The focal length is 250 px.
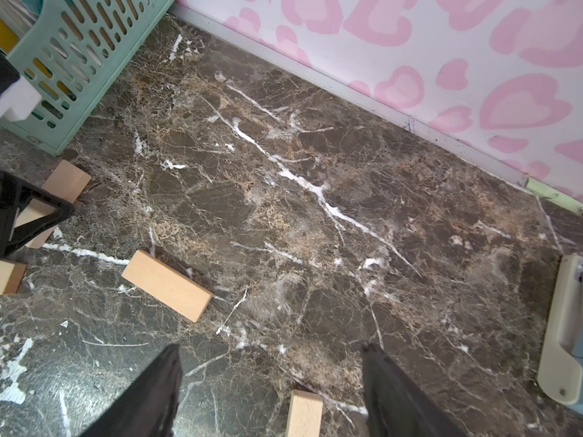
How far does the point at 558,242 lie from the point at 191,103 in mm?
476

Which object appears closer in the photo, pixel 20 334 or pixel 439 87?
pixel 20 334

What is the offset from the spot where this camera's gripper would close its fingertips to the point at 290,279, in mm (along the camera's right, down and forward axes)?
(6, 12, 178)

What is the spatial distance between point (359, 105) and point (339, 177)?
10.0cm

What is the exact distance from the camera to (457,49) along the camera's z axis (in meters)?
0.27

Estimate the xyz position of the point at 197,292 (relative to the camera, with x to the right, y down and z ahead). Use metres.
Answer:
(-0.096, 0.070, 0.241)

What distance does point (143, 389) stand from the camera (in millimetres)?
67

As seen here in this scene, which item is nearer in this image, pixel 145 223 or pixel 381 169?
pixel 145 223

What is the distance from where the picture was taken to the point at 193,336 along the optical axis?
246 millimetres

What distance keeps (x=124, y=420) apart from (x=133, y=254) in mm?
234

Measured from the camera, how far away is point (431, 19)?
253 mm

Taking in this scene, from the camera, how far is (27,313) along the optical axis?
0.23 metres

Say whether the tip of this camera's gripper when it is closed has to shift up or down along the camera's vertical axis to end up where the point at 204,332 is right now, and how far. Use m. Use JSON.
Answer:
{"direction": "down", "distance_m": 0.060}

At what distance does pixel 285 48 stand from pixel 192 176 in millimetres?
208

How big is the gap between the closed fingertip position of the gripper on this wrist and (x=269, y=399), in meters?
0.19

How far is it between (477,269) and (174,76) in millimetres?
429

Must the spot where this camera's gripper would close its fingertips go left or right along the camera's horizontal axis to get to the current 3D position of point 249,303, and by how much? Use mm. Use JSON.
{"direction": "left", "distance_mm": 39}

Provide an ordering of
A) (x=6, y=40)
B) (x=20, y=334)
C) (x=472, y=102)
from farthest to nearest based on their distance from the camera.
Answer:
(x=472, y=102) > (x=20, y=334) > (x=6, y=40)

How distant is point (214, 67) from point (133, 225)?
0.21m

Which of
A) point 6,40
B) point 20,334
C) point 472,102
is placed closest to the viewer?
point 6,40

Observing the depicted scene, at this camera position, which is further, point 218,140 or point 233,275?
point 218,140

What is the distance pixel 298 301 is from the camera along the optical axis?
0.882ft

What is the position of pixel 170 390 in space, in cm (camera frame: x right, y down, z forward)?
(-4.3, 5.7, 8.3)

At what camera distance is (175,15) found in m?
0.32

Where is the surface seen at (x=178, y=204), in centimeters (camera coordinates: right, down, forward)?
(-13.0, -1.5, 27.1)

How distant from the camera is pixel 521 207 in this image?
0.33m

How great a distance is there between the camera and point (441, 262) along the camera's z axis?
11.80 inches
